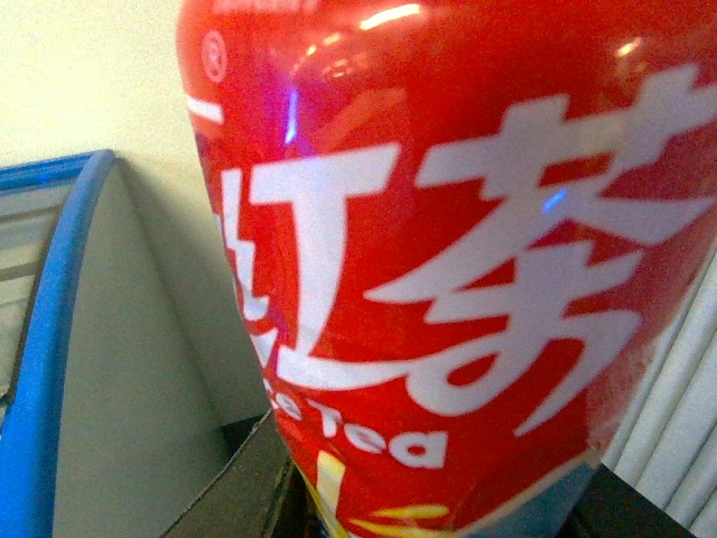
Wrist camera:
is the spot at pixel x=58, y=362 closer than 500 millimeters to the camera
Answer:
yes
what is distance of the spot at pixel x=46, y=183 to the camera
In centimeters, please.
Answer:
Its depth is about 63.9 centimeters.
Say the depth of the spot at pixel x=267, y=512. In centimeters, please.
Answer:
It's 6.0 centimeters away.
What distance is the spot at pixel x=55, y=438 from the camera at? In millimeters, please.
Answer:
Roughly 314 millimeters from the viewpoint.
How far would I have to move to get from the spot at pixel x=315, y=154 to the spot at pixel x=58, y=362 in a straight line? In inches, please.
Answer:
About 15.4 inches, straight-line.
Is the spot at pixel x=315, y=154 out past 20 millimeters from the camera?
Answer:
yes
